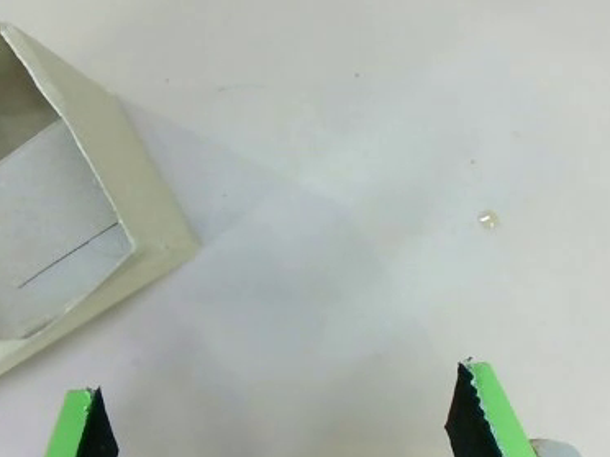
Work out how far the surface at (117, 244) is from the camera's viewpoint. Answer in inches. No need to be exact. That's 10 inches.
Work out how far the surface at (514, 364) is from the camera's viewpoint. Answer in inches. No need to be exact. That's 9 inches.
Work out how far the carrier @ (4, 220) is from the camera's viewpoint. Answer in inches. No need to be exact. That's 10 inches.
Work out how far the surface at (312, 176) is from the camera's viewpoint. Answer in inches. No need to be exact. That's 10 inches.
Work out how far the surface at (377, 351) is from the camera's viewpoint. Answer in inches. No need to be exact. That's 9 inches.
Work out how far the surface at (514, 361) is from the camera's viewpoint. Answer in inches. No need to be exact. That's 9 inches.
